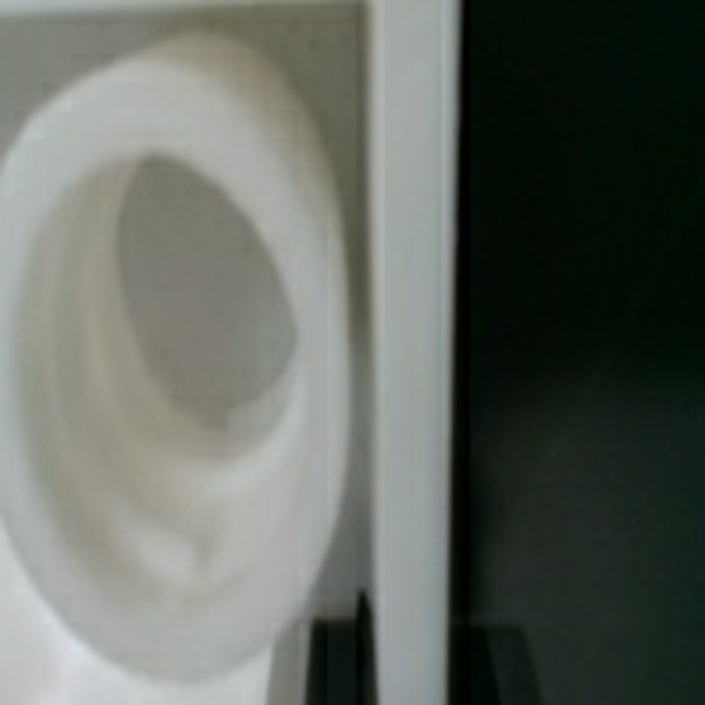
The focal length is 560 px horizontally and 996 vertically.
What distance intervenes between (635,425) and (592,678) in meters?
0.028

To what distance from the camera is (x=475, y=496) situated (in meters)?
0.093

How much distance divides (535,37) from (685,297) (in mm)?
33

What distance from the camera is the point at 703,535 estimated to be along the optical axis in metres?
0.095

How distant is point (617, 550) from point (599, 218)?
0.033 metres

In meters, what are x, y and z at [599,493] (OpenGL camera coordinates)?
(0.041, -0.013, -0.093)

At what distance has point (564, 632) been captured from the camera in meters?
0.098

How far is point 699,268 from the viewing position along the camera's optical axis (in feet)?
0.281

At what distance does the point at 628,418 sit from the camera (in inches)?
3.56

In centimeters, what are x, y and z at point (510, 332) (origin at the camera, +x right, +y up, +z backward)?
(2.5, 0.2, -8.8)

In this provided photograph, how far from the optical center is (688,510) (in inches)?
3.68

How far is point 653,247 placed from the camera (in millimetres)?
85

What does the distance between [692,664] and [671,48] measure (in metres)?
0.061

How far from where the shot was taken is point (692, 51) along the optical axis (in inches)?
3.13

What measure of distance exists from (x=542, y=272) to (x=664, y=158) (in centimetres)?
1.9

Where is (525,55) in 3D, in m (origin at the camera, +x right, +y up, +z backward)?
(0.025, 0.024, -0.080)

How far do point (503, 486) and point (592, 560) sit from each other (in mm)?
18

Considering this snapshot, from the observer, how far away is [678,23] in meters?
0.079
